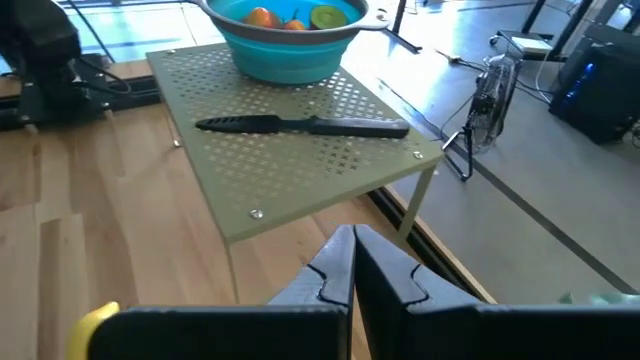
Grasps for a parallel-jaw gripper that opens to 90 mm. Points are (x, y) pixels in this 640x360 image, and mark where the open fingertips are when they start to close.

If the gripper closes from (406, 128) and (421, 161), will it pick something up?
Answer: No

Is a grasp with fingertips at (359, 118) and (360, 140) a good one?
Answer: Yes

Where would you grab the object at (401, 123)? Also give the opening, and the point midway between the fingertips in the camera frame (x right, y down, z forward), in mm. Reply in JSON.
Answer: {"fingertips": [[350, 115], [360, 143]], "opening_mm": 48, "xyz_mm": [31, -54, 343]}

